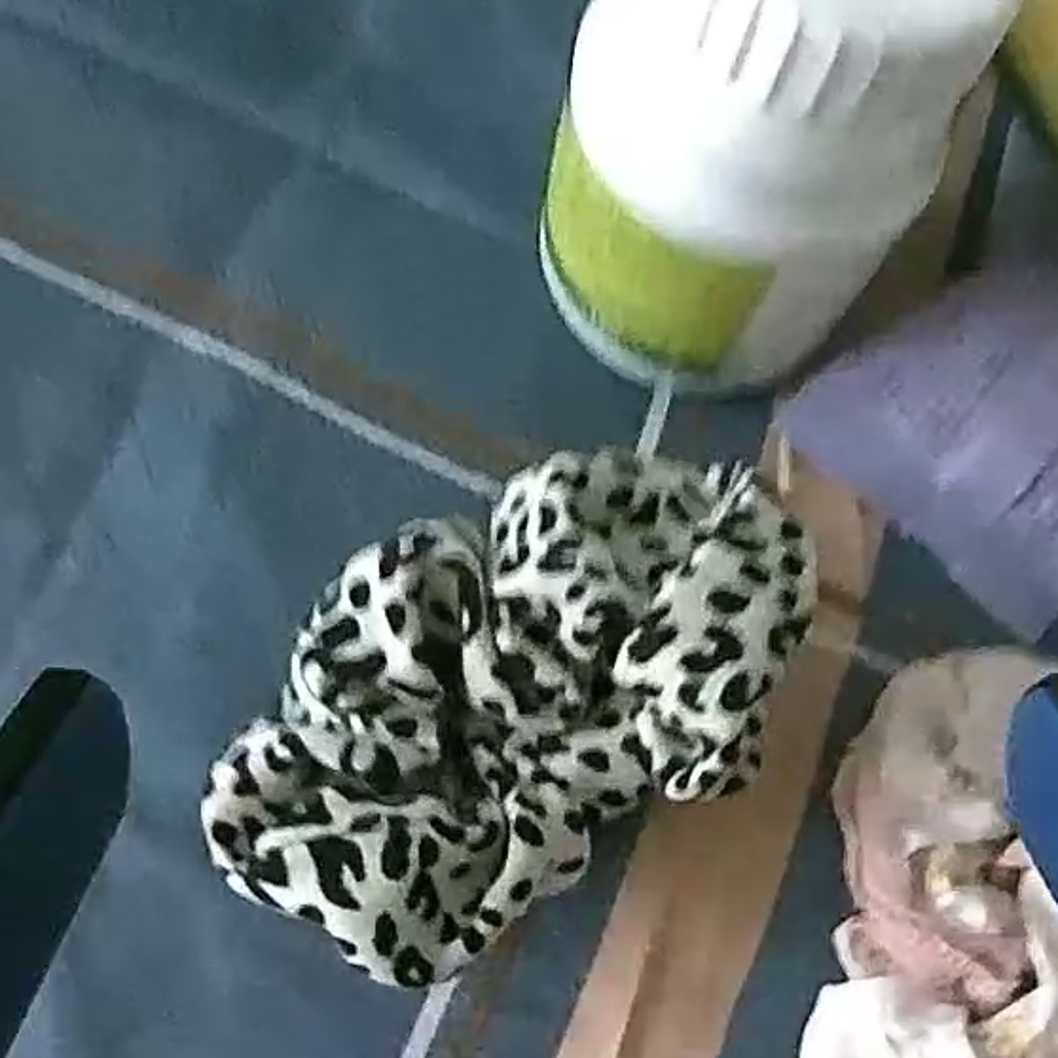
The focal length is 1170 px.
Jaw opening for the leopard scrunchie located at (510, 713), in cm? About 5.3cm.
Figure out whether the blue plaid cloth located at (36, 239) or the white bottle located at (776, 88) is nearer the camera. Pretty sure it's the white bottle.
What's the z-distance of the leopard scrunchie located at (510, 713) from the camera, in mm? It's about 155mm away.
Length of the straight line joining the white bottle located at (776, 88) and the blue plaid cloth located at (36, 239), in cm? Around 14.3cm.
